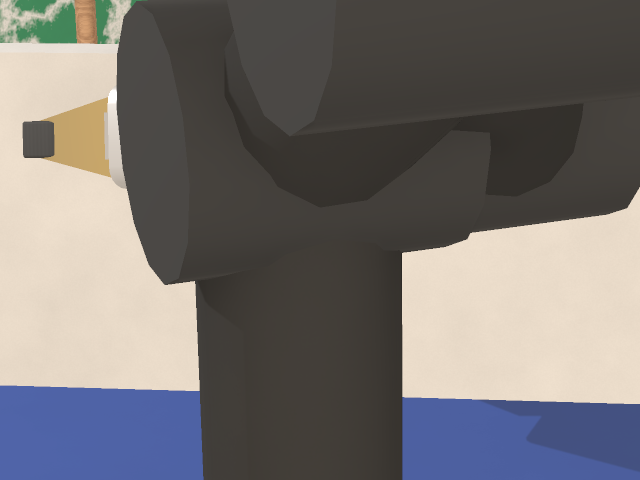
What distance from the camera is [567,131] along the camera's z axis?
0.58 m

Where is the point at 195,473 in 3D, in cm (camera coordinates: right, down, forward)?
(-4.9, 9.3, 74.1)

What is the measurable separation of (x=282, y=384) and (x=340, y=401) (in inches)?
0.66

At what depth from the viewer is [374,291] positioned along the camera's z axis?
0.50 m

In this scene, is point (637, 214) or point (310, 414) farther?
point (637, 214)

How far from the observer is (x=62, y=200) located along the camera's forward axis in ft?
3.03

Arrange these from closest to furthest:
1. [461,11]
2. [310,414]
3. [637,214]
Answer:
[461,11], [310,414], [637,214]

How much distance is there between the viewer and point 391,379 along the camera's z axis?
0.52 m

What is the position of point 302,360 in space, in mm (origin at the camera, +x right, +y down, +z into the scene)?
(-5, 32, 501)

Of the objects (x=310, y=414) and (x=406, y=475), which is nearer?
(x=310, y=414)

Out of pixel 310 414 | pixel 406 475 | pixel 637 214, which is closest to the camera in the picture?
pixel 310 414

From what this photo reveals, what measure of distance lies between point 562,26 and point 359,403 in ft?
0.57

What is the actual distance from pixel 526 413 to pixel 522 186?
0.582 feet

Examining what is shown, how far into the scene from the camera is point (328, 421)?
0.51 metres

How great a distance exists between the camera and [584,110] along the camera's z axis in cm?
66.2

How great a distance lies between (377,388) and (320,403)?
0.02 meters

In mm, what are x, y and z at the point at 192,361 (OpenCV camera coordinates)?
(-65, 62, 944)

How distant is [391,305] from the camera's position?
20.18 inches

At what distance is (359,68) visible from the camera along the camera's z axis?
0.35 metres

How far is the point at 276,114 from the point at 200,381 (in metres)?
0.16

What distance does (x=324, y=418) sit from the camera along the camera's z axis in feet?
1.67

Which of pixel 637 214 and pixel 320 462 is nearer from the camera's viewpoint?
pixel 320 462

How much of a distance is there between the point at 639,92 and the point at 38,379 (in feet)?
1.99
